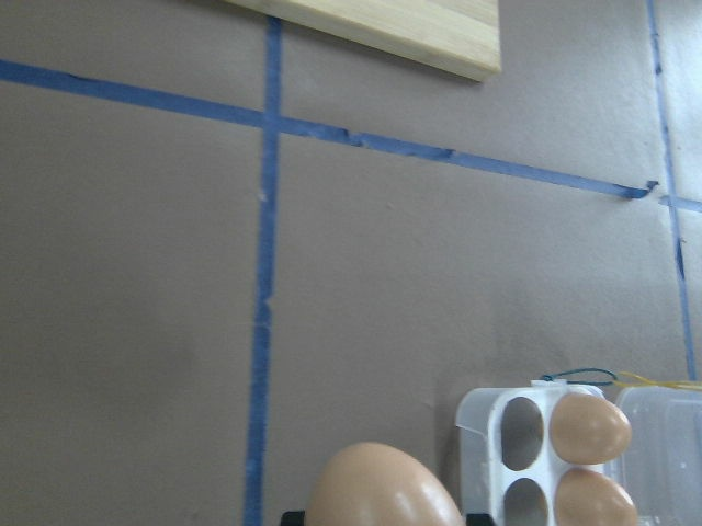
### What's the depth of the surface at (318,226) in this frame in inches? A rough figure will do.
12

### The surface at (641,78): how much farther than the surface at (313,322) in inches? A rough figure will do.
8

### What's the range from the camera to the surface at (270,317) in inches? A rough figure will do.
11

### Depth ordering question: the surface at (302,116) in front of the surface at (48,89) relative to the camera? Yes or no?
No.

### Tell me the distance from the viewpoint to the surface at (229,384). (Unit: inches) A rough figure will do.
10

